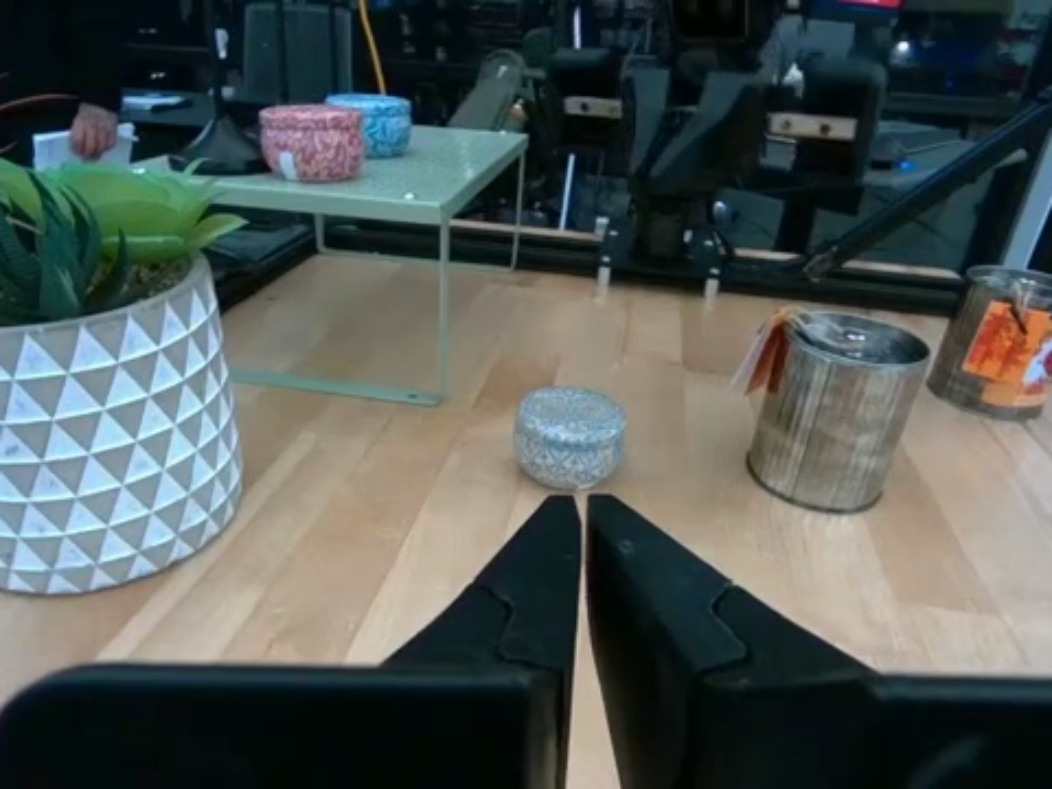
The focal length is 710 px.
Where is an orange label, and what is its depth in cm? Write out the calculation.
Position in the image: (1018, 351)
Edge pixels: (994, 404), (1038, 310)
Apparent size = √((1038 - 994)² + (404 - 310)²) = 104 px
Physical size ≈ 6.7 cm
Distance = focal length · physical size / apparent size = 710 · 6.7 / 104 = 45.7 cm
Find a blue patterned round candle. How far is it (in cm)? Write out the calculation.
Position in the image: (570, 424)
Edge pixels: (517, 434), (624, 442)
Apparent size = √((624 - 517)² + (442 - 434)²) = 107 px
Physical size ≈ 5.8 cm
Distance = focal length · physical size / apparent size = 710 · 5.8 / 107 = 38.5 cm
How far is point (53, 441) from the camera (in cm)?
26.5
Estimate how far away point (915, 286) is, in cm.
70.7
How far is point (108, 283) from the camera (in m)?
0.268
